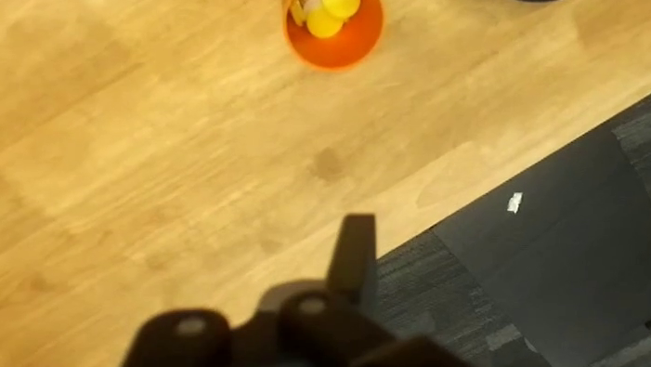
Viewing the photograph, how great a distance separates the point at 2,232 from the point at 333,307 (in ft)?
1.951

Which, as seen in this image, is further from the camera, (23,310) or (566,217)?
(566,217)

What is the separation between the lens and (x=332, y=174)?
26.17 inches

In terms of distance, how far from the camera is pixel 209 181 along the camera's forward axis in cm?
65.1

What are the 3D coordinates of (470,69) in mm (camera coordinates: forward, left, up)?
(639, -139, 110)

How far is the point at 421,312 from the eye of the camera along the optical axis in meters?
1.764

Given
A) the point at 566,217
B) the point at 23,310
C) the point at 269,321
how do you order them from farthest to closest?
the point at 566,217, the point at 23,310, the point at 269,321

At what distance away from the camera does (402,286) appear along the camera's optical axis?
5.623 ft

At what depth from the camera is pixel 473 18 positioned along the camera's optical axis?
2.013 ft

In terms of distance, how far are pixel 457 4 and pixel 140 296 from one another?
412 mm

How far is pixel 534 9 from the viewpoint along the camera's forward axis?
2.029 feet

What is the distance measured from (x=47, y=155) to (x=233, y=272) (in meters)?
0.200

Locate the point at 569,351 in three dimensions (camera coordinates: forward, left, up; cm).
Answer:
(122.3, -45.1, -31.3)

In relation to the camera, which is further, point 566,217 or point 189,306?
point 566,217

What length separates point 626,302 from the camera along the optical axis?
1196mm

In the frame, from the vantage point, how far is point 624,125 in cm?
159.1

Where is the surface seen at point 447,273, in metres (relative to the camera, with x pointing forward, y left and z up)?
(1.712, -0.309, -0.229)

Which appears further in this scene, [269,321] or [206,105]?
[206,105]

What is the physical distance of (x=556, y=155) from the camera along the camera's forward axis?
1010mm

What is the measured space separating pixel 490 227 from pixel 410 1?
539 millimetres

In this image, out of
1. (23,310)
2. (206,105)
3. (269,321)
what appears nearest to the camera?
(269,321)

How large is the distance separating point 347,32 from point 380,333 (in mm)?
475

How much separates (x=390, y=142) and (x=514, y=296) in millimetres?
581
